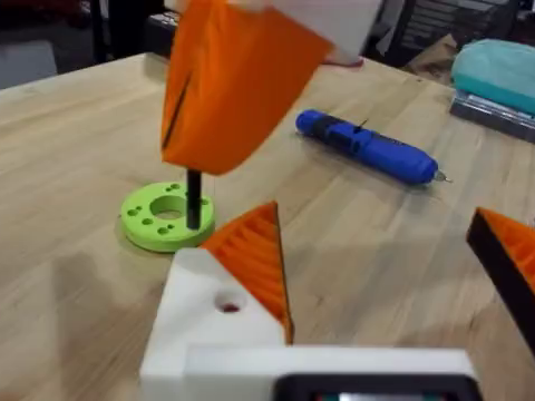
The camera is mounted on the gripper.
Q1. Planning a pinch grasp: is the blue screwdriver narrower than the 0.06 m finger gap? True or false?
A1. true

Q2. Need to know how long the blue screwdriver is before moving on.
A2. 0.225 m

Q3. Estimate the camera's range to the blue screwdriver.
A3. 0.530 m

